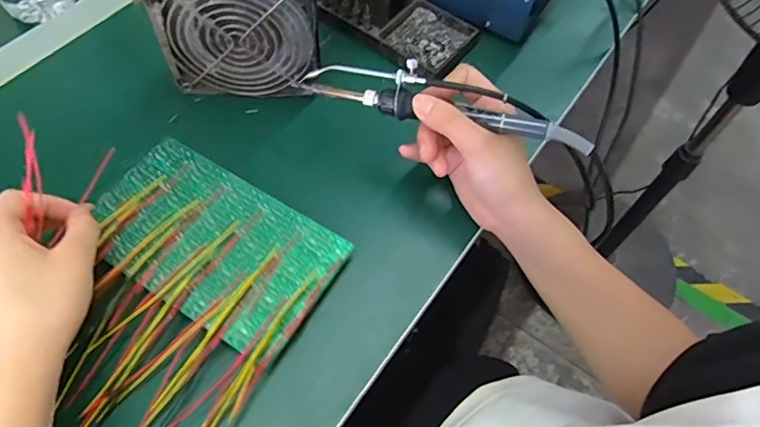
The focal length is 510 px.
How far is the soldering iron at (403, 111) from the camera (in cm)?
35.7
